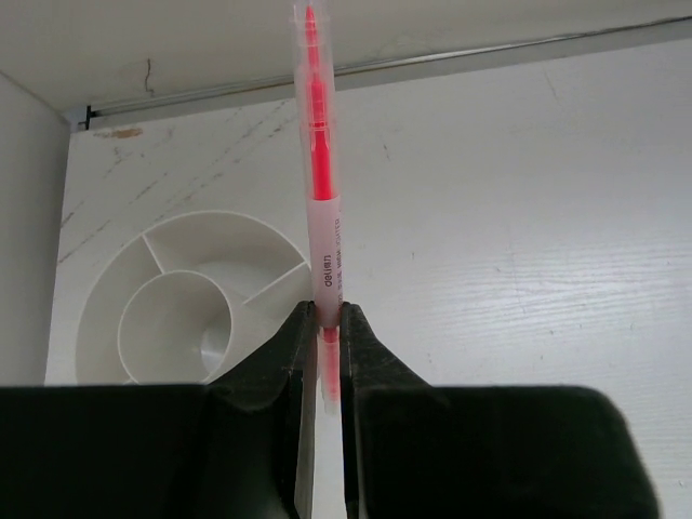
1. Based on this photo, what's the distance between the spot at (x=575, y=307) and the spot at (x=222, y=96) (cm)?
35.6 cm
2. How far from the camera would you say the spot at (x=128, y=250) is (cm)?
25.0 cm
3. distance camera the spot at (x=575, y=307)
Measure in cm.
30.5 cm
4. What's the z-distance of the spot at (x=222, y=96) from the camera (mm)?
400 mm
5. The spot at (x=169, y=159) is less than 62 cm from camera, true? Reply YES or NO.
YES
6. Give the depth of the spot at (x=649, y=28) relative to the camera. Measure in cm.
36.2 cm
